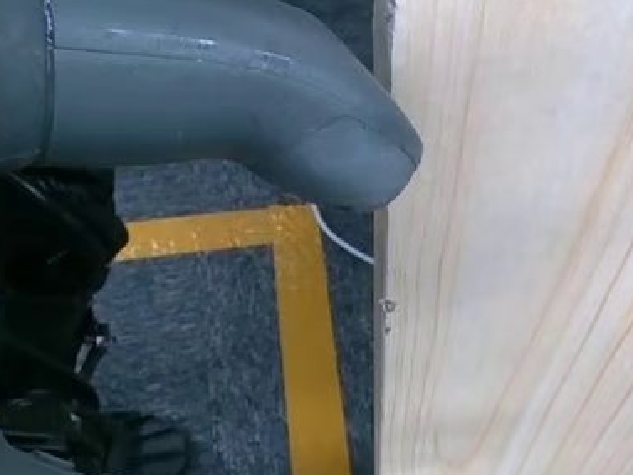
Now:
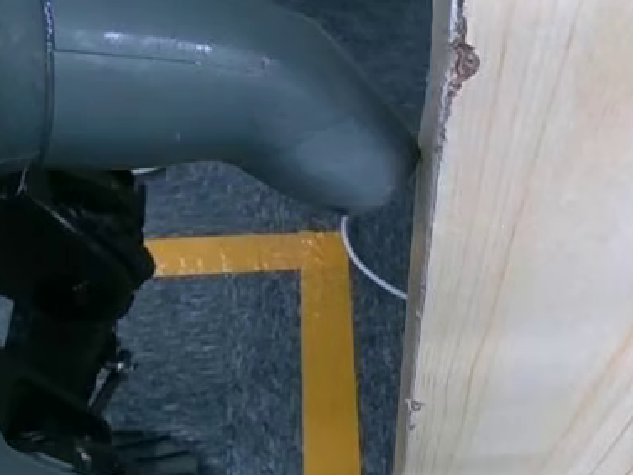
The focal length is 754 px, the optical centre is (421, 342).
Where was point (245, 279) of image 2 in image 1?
[219, 256]
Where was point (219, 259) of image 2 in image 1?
[190, 238]
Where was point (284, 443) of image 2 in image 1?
[268, 415]
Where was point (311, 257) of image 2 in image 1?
[283, 231]
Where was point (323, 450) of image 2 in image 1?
[307, 419]
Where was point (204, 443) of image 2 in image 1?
[188, 421]
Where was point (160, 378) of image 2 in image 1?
[140, 360]
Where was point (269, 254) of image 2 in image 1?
[241, 230]
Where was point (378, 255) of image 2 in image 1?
[349, 225]
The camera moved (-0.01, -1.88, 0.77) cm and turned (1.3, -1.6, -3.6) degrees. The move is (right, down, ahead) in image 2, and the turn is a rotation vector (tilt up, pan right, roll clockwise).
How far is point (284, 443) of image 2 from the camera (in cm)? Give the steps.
In image 1: (268, 415)
Lens distortion: small
With the camera's turn undone = (268, 415) rotated by (-1.3, 1.6, 3.6) degrees = (285, 423)
Disparity in y = 423 − 443 = -20 px
Pixels from centre = 423 − 342 = 81 px
Depth = (focal length × move down − pixels from centre × move ahead) / disparity = (754 × (-1.88) − 81 × 0.77) / (-20) = (-1417.52 − 62.37) / (-20) = -1479.89 / (-20) = 74.0 cm
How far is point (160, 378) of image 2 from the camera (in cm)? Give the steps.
In image 1: (140, 360)
Lens distortion: small
With the camera's turn undone = (140, 360) rotated by (-1.3, 1.6, 3.6) degrees = (162, 360)
Disparity in y = 360 − 378 = -18 px
Pixels from centre = 360 − 342 = 18 px
Depth = (focal length × move down − pixels from centre × move ahead) / disparity = (754 × (-1.88) − 18 × 0.77) / (-18) = (-1417.52 − 13.86) / (-18) = -1431.38 / (-18) = 79.5 cm
